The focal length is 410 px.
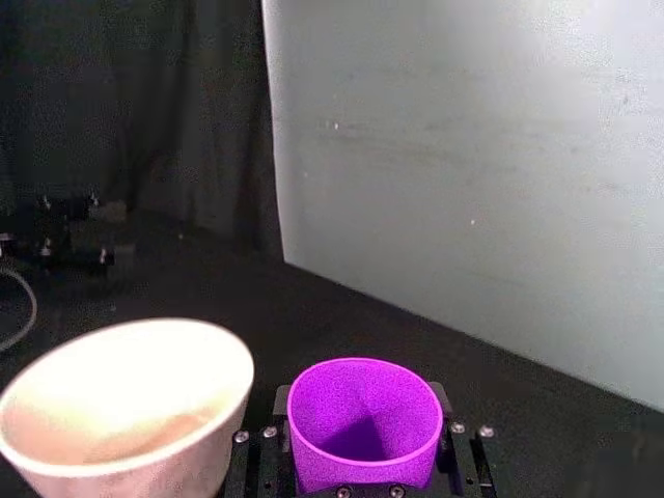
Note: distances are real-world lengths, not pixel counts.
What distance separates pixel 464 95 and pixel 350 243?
38.5cm

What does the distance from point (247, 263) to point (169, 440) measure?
0.350 m

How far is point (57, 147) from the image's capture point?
74.7 centimetres

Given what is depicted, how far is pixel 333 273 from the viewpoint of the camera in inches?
38.47

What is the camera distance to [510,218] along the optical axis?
67.1 cm

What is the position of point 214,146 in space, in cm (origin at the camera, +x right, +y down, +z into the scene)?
(-26.7, -23.5, 92.9)

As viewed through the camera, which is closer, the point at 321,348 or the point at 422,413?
the point at 422,413

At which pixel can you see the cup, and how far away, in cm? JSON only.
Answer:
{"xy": [362, 416], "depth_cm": 16.3}

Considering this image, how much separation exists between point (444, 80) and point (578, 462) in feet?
1.944

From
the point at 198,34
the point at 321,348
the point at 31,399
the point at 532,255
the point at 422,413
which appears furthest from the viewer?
the point at 198,34

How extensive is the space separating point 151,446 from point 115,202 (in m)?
0.253

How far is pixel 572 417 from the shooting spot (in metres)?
0.333

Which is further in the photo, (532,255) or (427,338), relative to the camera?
(532,255)

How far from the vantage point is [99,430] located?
10.76 inches

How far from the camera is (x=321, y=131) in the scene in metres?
0.891

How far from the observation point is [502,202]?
674 mm

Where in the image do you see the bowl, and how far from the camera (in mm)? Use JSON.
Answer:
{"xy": [125, 398], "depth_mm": 289}

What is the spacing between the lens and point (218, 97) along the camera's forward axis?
893mm

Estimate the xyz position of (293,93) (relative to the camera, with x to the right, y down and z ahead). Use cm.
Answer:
(-8.6, -35.1, 91.7)
